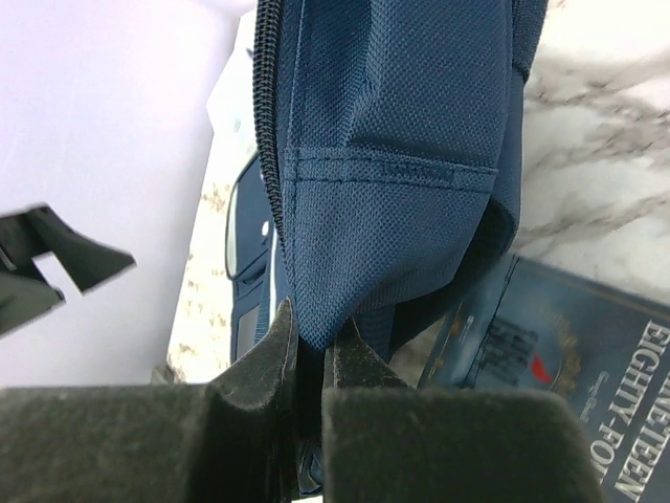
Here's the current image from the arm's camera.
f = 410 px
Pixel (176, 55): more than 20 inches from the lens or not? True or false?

true

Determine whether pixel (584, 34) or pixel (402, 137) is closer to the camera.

pixel (402, 137)

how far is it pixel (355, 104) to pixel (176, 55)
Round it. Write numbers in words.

thirty-two inches

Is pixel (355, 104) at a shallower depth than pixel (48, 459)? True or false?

false

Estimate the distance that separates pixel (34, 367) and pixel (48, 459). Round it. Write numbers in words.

thirty-five inches

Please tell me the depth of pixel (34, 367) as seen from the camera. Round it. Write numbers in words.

twenty-nine inches

